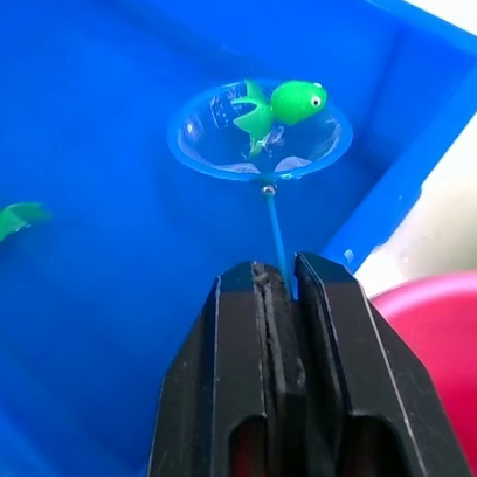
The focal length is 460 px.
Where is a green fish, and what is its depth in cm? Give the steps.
Pixel: (296, 99)
Edges: (238, 126), (302, 82)
Size in the image = sqrt((302 - 238)**2 + (126 - 82)**2) = 78 px
Actual size ~ 3.1 cm
Distance from the camera = focal length * actual size / size in the image = 460 * 3.1 / 78 = 18.3 cm
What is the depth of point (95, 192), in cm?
21.1
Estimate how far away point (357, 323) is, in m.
0.066
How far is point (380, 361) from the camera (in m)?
0.062
